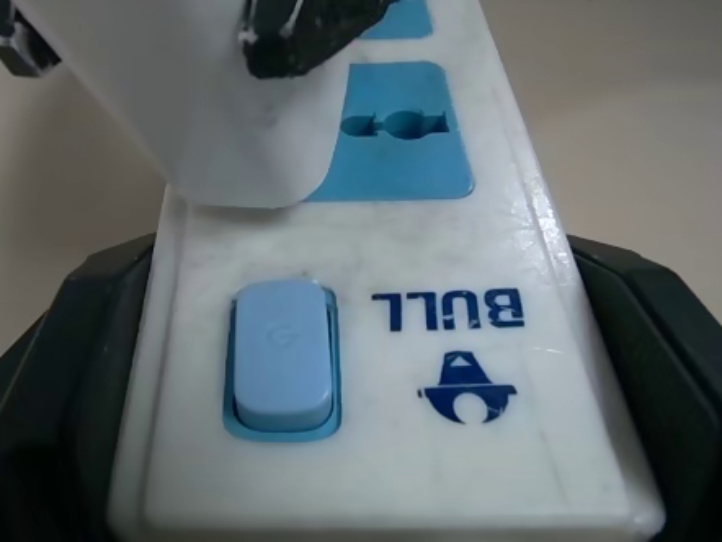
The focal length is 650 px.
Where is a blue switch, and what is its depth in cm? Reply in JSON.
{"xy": [281, 358], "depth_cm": 7.0}
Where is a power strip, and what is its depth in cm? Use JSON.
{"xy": [396, 371], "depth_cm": 7.2}
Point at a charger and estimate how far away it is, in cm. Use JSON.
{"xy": [175, 12], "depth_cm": 5.3}
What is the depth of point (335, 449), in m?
0.07
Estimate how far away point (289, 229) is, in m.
0.09
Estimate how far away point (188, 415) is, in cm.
7.0
